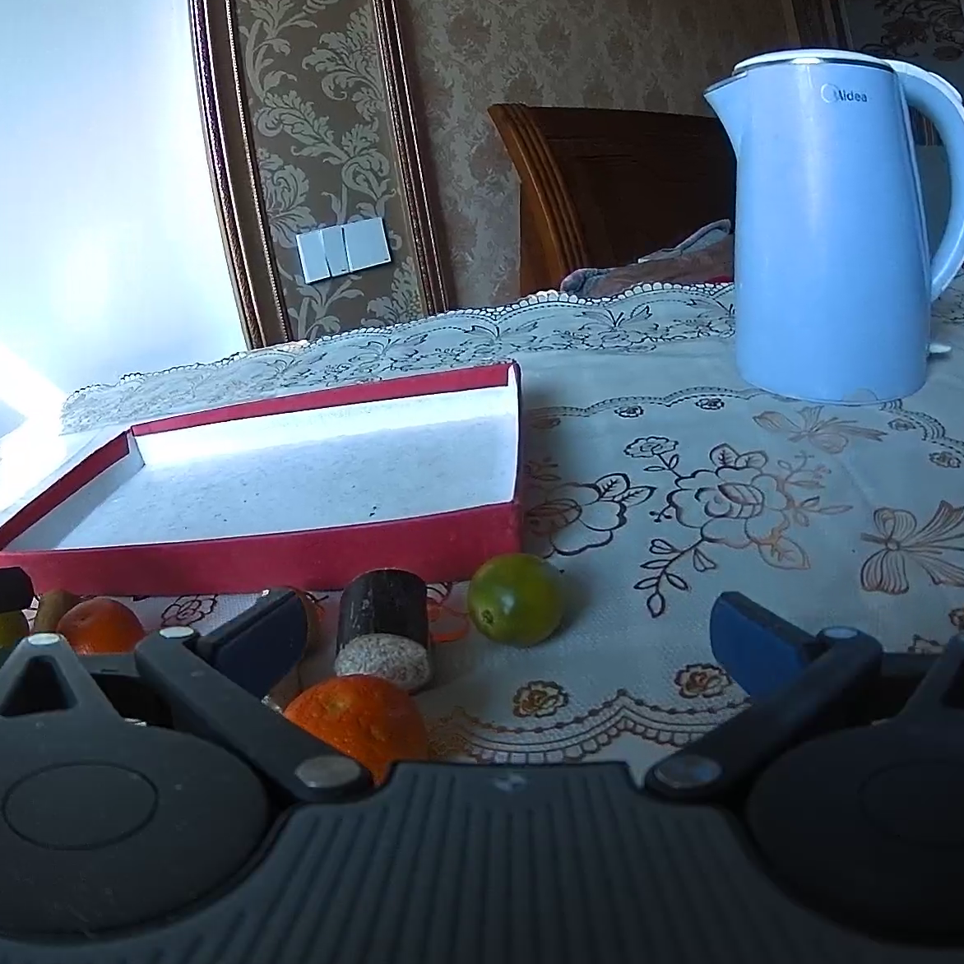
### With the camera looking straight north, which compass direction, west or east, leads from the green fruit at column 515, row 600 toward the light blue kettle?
East.

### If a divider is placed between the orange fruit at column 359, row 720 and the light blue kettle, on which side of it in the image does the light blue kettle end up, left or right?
Right.

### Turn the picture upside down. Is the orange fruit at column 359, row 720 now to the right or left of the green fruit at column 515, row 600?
Right.

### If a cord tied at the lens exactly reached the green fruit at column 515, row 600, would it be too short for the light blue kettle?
Yes.

